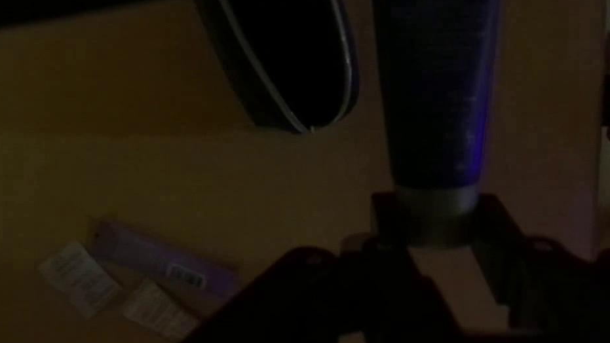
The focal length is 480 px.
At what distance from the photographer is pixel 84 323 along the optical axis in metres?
0.36

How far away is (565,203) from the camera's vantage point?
336mm

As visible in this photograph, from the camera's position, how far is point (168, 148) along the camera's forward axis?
337 mm

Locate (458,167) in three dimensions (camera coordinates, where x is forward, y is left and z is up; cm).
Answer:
(15.0, -4.9, 0.1)

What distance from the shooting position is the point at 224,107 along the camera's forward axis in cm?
33.2

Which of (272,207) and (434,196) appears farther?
(272,207)

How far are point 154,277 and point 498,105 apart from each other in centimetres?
26.9

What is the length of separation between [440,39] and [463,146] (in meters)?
0.03

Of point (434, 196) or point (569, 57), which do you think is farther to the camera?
point (569, 57)

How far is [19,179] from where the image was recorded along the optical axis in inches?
13.52

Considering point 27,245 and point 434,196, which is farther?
point 27,245

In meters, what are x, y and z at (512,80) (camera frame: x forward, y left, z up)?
(0.324, -0.144, 0.064)

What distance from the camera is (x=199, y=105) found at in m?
0.33

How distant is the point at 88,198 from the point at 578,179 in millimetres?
346

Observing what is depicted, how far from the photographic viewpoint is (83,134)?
0.34 meters

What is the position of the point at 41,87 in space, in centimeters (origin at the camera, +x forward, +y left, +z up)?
(33.5, 17.1, 5.5)

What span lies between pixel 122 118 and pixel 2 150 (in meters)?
0.08

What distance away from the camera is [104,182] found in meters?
0.34

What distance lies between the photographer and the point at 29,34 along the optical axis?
1.085 ft

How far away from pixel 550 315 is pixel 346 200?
9.81 inches

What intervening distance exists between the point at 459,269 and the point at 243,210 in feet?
0.54
